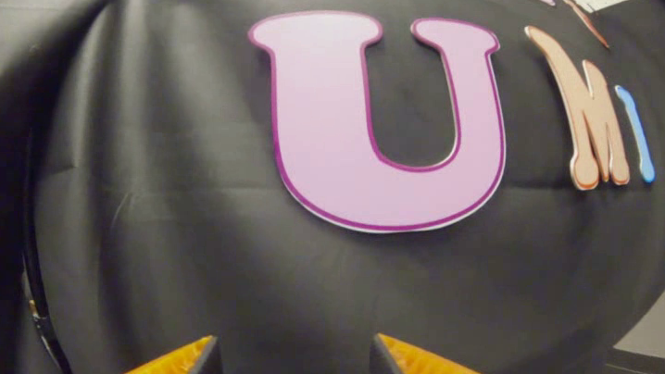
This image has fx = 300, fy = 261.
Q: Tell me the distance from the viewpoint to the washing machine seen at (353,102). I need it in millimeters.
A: I'd need a view that shows the washing machine, and this one doesn't.
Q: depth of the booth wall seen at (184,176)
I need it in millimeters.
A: 317 mm
